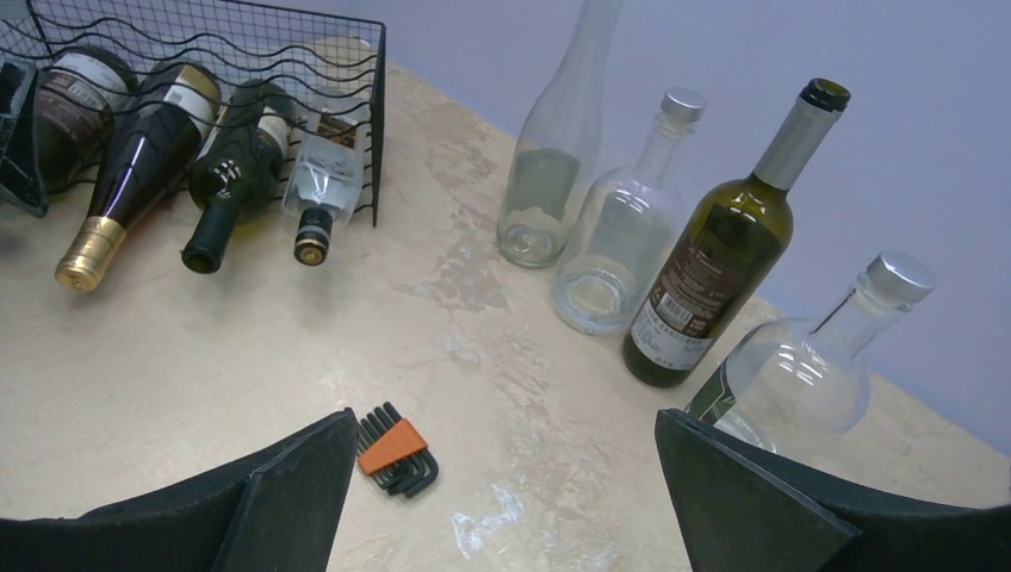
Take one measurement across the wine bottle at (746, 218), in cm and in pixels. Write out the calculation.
Real size ≈ 28.7 cm
Edge pixels: (634, 374), (842, 87)
Size in the image = √((842 - 634)² + (374 - 87)²) = 354 px
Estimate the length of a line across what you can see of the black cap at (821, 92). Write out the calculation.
Real size ≈ 2.7 cm
Edge pixels: (807, 85), (847, 105)
Size in the image = √((847 - 807)² + (105 - 85)²) = 45 px
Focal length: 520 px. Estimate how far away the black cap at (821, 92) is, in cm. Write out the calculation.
Distance = focal length × real size / size in the image = 520 × 2.7 / 45 = 31.2 cm
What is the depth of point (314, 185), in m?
0.506
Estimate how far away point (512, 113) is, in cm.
77.6
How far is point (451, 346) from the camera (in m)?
0.489
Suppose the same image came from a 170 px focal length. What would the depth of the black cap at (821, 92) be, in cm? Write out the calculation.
Distance = focal length × real size / size in the image = 170 × 2.7 / 45 = 10.2 cm
